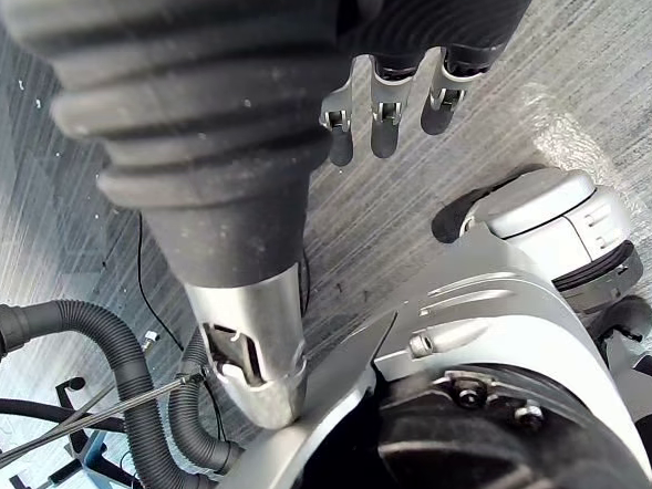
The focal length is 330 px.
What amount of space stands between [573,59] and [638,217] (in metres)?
0.26

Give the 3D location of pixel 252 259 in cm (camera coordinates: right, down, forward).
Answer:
(-1.3, 0.3, 6.0)

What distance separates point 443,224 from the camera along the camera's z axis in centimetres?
59.9

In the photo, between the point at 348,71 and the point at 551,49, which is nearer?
the point at 348,71

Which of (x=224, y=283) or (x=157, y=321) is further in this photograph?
(x=157, y=321)

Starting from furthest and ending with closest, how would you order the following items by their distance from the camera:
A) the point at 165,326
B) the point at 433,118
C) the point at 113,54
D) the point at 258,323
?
1. the point at 165,326
2. the point at 433,118
3. the point at 258,323
4. the point at 113,54

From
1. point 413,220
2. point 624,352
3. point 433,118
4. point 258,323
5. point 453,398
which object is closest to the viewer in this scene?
point 258,323

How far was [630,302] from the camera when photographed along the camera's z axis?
1.639 feet

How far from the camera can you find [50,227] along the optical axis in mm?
1095

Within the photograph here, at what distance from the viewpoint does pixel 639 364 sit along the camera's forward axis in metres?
0.38

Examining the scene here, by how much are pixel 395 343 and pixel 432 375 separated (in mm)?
14

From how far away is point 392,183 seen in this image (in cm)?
63.3

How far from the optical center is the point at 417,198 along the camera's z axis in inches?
24.38

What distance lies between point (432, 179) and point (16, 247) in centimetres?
141.9

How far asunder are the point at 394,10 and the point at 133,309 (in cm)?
112.3

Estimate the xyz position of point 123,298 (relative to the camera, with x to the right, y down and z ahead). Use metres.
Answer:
(-0.610, 0.162, 1.003)

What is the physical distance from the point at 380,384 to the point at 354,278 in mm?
605

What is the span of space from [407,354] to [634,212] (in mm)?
608

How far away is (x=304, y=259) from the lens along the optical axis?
0.74m

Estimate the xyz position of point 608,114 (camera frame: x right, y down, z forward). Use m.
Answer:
(0.413, -0.190, 0.504)

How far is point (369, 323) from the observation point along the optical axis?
14.1 cm

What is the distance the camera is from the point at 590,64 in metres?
0.50
